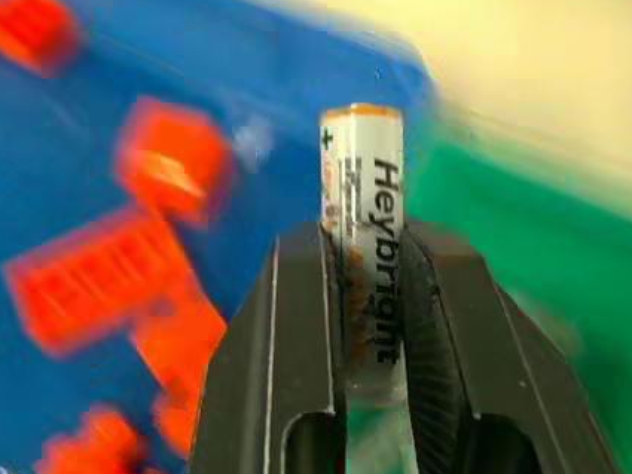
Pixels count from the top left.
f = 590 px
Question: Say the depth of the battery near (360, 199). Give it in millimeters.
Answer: 89

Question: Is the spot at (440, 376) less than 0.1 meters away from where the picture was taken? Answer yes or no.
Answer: Yes.

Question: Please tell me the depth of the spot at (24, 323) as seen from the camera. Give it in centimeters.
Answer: 19.8

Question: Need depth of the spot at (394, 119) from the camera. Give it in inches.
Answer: 3.6

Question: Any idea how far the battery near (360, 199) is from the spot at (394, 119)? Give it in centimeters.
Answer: 1.4

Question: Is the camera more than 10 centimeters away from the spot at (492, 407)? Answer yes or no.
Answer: No.

